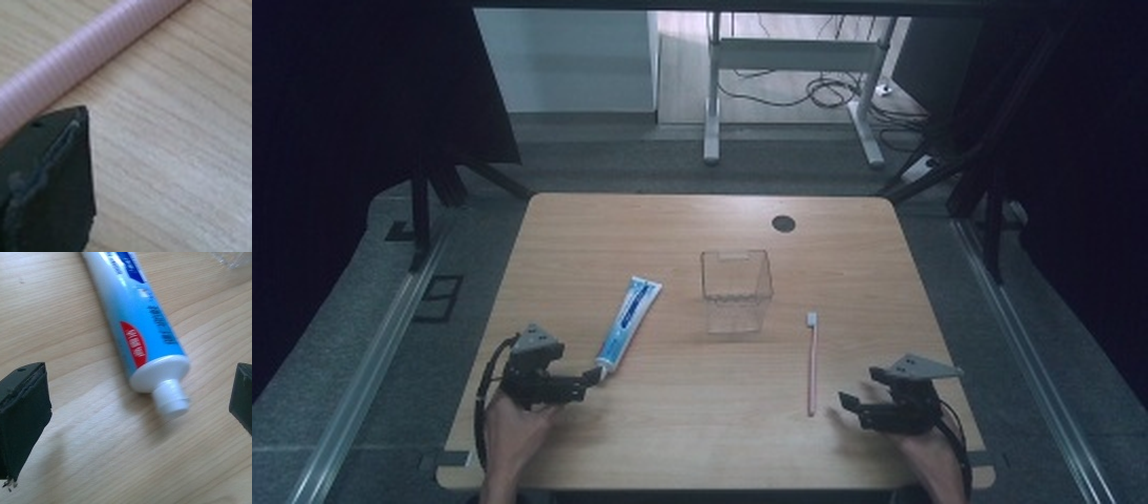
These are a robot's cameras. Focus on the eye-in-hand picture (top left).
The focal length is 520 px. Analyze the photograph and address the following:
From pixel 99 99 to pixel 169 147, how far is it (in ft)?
0.08

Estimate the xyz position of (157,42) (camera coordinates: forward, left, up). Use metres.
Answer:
(0.152, -0.009, 0.024)

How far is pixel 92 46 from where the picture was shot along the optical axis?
14.8cm

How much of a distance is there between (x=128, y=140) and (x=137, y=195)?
1.6 cm

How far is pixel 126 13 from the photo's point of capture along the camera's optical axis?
0.15 meters

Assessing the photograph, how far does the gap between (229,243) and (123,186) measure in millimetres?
30

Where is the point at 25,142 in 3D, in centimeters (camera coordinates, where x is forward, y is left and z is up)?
(8.6, 1.5, -0.3)

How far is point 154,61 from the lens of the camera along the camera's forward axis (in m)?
0.15

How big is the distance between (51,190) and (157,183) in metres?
0.05

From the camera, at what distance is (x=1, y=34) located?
0.17m

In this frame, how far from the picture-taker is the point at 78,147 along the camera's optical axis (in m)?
0.09

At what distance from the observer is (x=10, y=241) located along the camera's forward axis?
68 millimetres

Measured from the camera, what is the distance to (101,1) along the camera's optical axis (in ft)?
0.54

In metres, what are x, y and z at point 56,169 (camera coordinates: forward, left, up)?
(0.081, 0.010, -0.006)

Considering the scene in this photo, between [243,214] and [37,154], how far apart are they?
59mm

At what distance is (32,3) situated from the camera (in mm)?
170

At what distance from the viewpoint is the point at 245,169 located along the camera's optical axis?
0.413 feet
